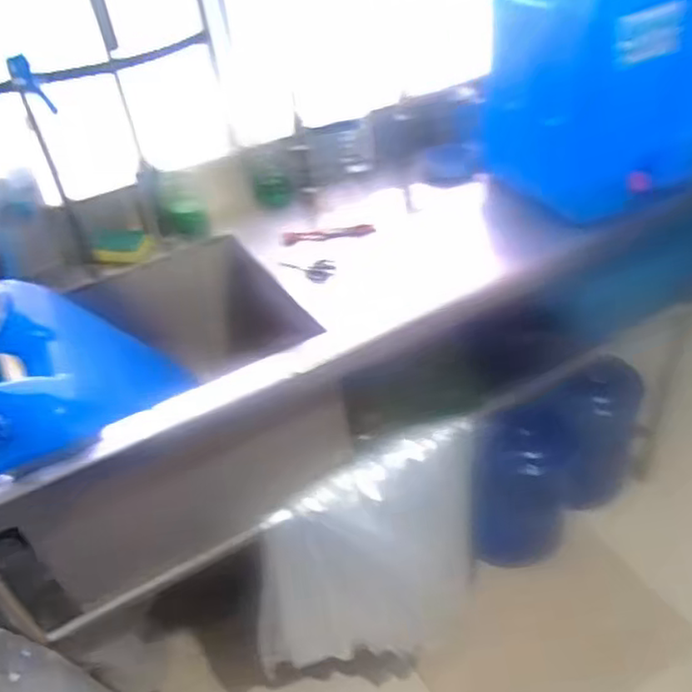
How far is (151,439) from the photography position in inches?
36.18

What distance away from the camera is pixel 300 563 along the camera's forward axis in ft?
3.86

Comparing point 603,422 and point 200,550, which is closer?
point 200,550

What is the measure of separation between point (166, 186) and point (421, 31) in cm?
67.3

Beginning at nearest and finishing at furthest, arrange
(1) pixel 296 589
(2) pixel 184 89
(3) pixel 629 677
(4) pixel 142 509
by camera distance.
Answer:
(4) pixel 142 509
(1) pixel 296 589
(2) pixel 184 89
(3) pixel 629 677

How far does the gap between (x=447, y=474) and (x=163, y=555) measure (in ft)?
1.76

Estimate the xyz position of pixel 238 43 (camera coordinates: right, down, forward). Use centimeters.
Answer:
(-20.6, -57.6, 140.8)

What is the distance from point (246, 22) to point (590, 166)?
2.369ft

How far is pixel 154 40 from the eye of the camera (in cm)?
129.1

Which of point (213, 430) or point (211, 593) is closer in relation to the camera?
point (213, 430)

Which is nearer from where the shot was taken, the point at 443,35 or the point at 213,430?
the point at 213,430

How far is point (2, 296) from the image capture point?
1016 mm

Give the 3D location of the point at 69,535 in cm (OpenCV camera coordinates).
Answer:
(-39.7, 27.9, 95.7)

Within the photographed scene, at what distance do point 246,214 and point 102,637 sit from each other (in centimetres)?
86.5

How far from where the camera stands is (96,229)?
4.201 ft

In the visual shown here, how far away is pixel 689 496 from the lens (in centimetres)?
156.0

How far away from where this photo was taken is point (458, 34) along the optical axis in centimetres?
156.3

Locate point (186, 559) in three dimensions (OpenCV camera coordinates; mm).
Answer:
(-253, 347, 1050)

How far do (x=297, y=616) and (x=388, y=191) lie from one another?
3.068 feet

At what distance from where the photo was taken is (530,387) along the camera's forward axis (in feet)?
5.26

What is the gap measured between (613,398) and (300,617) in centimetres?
89.4

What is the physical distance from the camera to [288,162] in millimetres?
1411

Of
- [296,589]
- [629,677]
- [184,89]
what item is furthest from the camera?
[629,677]
